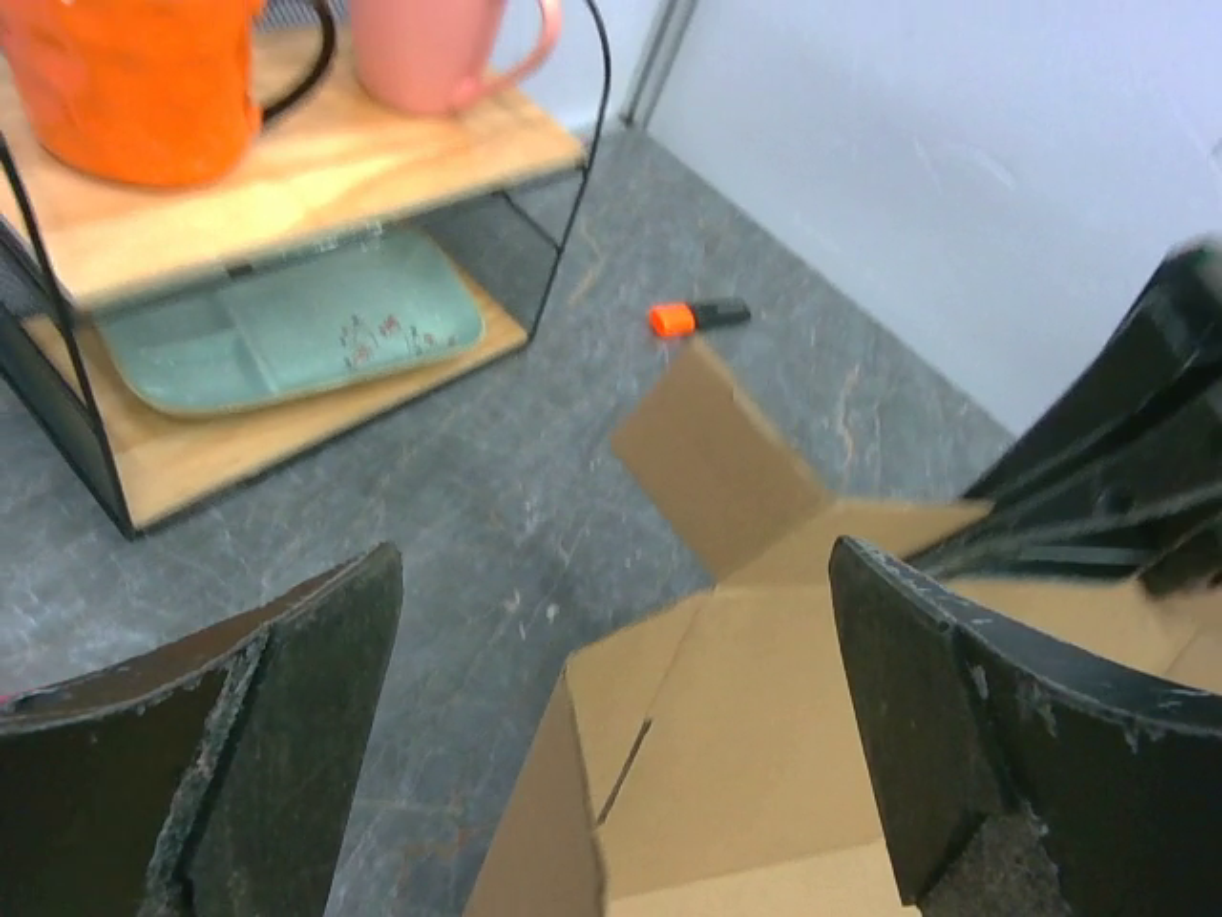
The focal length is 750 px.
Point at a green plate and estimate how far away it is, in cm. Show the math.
Position in the image: (287, 329)
Edges: (122, 374), (463, 281)
Size in the image = √((463 − 122)² + (374 − 281)²) = 353 px
True size ≈ 21.6 cm
Depth = focal length × true size / size in the image = 750 × 21.6 / 353 = 45.9 cm
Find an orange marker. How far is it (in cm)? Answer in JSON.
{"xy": [692, 316], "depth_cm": 64.0}
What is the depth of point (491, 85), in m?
0.404
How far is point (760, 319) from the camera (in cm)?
69.6
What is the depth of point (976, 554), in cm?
23.7
